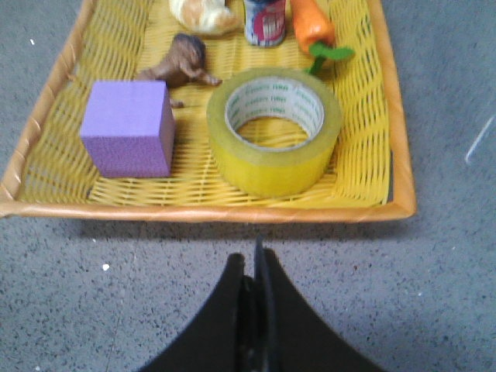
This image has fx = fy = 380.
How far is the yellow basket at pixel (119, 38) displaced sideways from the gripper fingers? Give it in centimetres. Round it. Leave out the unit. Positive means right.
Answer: -14
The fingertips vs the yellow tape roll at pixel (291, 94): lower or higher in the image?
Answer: lower
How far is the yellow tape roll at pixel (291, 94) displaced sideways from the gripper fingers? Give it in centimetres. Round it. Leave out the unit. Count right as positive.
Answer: 4
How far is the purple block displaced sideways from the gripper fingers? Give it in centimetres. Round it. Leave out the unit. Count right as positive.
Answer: -9
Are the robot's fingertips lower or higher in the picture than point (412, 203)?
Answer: lower
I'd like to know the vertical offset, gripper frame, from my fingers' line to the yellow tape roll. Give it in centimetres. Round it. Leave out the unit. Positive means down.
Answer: -2
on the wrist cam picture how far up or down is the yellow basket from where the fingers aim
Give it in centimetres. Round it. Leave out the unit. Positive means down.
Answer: -7
